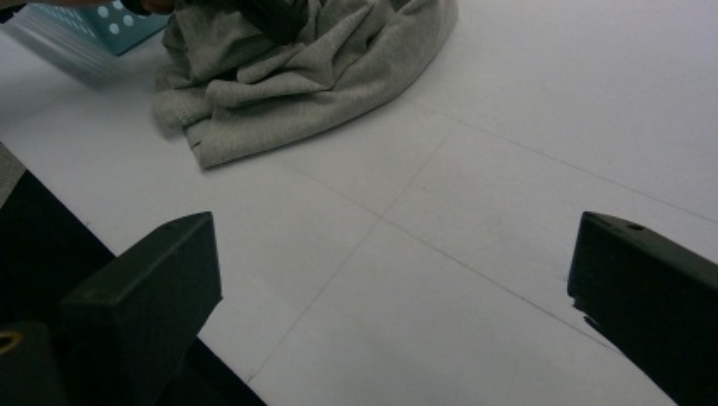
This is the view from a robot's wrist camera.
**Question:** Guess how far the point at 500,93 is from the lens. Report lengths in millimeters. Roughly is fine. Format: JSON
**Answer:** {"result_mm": 260}

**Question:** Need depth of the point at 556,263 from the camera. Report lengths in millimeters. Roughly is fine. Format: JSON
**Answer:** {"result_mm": 186}

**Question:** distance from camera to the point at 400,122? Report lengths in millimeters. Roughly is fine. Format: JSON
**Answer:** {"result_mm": 255}

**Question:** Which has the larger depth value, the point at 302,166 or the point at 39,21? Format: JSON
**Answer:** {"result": "point at 39,21"}

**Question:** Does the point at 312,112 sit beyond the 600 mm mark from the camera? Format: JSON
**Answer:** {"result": false}

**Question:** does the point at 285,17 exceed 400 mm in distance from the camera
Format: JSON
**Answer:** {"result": false}

